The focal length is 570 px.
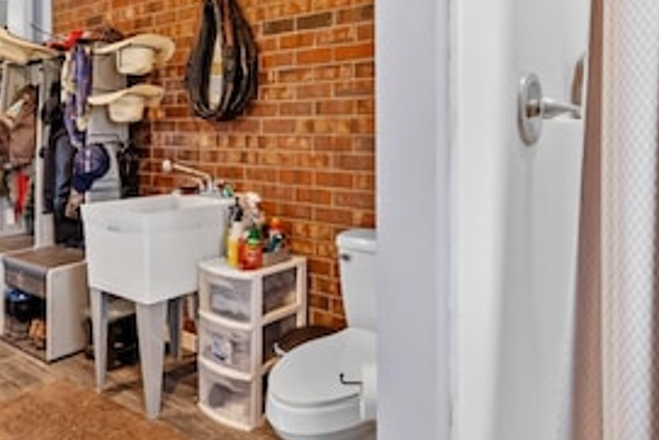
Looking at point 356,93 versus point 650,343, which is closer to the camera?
point 650,343

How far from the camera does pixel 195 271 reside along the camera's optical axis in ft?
7.91

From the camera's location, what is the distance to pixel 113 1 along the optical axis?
3136 millimetres

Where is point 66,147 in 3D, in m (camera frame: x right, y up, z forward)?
(-1.34, 0.40, 2.90)

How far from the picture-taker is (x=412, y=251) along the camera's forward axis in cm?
96

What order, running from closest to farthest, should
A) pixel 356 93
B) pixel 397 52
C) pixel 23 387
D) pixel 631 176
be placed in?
pixel 631 176 → pixel 397 52 → pixel 356 93 → pixel 23 387

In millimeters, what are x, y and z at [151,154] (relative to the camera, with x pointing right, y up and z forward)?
(-958, 383, 3070)

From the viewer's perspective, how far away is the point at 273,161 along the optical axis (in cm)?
251

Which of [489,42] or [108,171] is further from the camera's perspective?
[108,171]

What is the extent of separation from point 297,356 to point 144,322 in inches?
30.3

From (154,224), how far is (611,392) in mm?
1759

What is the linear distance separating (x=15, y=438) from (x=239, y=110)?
1500 mm

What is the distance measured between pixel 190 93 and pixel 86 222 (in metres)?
0.73

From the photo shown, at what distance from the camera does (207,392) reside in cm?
244

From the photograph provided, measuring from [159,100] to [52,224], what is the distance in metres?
0.86

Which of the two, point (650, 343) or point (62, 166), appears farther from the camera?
point (62, 166)

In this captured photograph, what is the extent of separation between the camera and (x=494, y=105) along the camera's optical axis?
1.02 m

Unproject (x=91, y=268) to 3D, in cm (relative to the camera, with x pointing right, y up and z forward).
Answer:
(-100, -18, 247)

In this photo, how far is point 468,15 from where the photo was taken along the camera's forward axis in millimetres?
892

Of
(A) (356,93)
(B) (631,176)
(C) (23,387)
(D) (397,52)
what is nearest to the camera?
(B) (631,176)

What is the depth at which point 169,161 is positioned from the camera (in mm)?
2968

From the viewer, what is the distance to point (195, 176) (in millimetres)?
2818

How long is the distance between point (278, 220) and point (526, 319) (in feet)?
4.73
